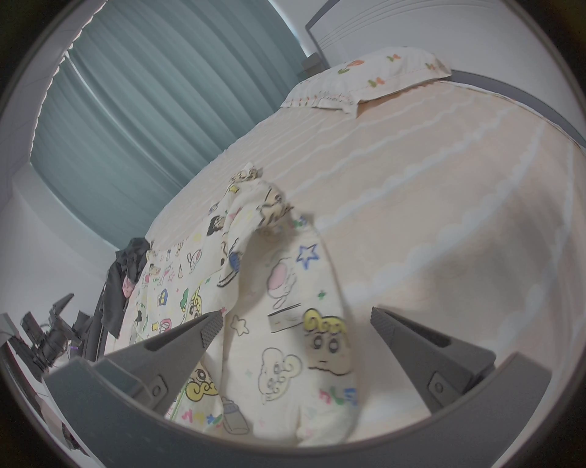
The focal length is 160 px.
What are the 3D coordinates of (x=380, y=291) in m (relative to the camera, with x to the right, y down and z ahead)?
(0.058, 0.038, 0.092)

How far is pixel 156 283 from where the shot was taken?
11.87 inches

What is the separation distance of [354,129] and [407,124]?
9.3 cm

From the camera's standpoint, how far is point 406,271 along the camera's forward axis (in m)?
0.090

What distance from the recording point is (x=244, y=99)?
1.029m

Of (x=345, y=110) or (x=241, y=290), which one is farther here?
(x=345, y=110)

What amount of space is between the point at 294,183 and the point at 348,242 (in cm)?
13.7

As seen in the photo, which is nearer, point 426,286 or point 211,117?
point 426,286

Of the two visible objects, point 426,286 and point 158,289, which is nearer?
point 426,286

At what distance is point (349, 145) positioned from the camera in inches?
8.51

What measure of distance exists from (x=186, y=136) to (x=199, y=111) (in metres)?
0.249

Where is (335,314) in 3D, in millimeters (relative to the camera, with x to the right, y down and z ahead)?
(28, 53, 95)

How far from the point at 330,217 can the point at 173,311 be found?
0.279 meters

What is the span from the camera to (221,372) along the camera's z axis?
0.331 ft

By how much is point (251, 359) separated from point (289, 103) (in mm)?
975

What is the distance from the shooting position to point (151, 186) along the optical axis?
1264 mm

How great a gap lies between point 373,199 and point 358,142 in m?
0.132

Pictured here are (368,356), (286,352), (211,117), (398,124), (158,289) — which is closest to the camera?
(368,356)

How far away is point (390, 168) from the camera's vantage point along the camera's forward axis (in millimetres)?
151

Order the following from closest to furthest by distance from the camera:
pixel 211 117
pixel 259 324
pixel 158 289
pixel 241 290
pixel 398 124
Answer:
pixel 259 324
pixel 241 290
pixel 398 124
pixel 158 289
pixel 211 117

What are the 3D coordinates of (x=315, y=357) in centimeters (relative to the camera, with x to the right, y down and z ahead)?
(1.4, 7.8, 8.3)

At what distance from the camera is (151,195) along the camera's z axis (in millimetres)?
1328

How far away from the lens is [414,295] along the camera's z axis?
79 mm
